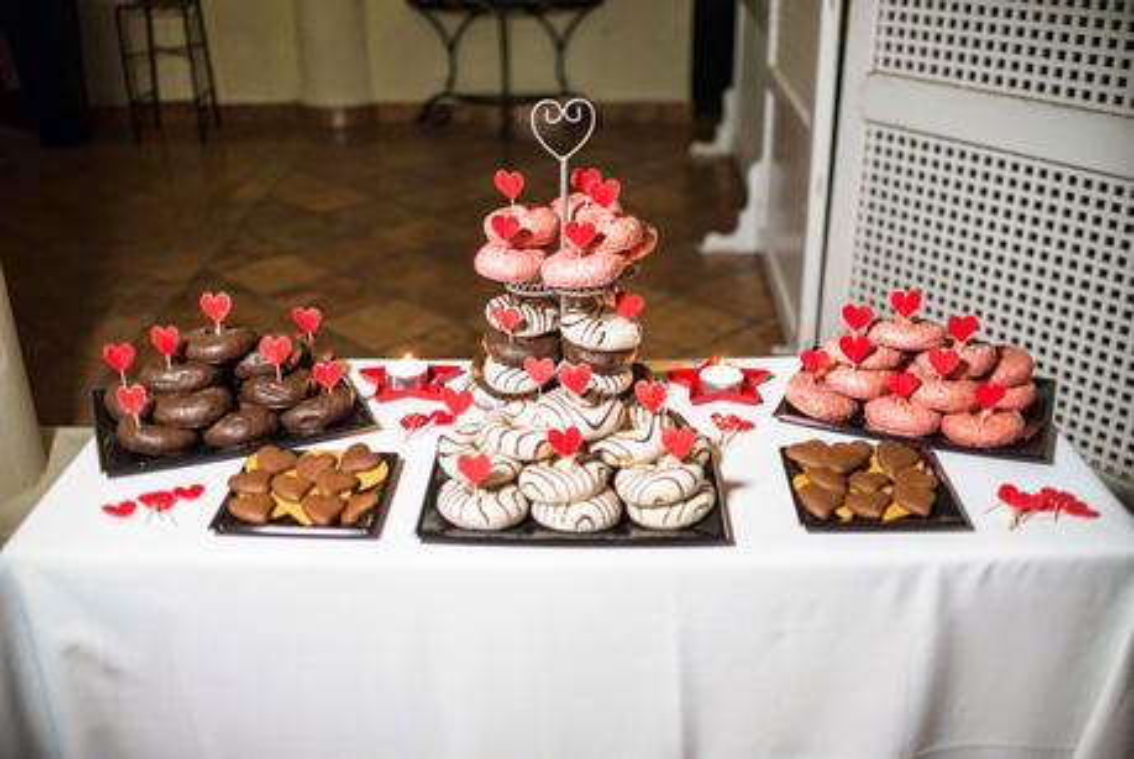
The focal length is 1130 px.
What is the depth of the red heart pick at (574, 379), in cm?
146.6
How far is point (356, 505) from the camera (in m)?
1.405
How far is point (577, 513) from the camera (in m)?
1.360
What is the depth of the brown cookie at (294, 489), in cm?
142.8
